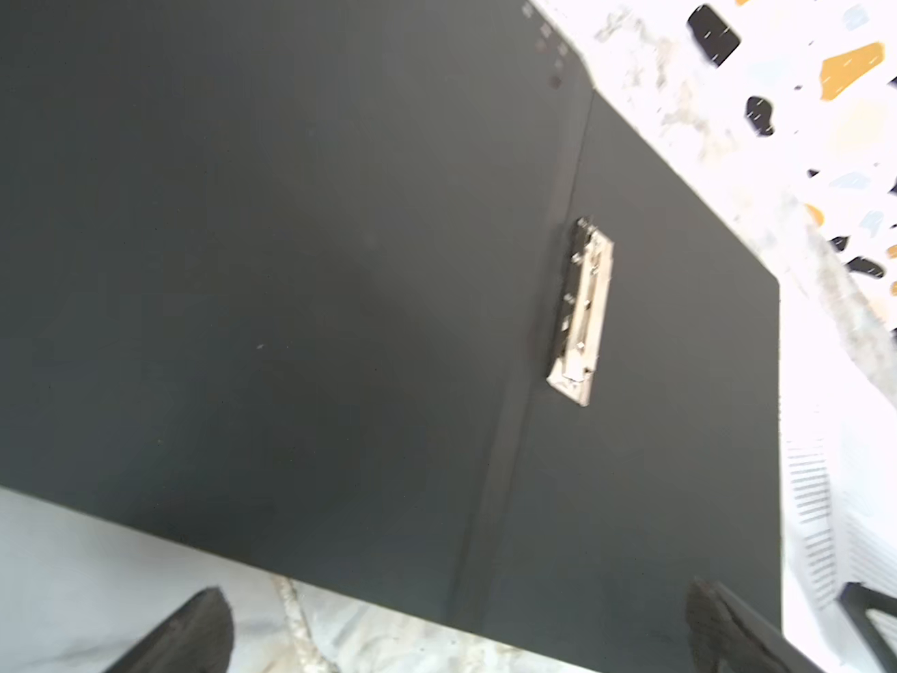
the metal clip offset left or right of the gripper	Right by 6.0cm.
the metal clip along-axis distance ahead of gripper	14.3cm.
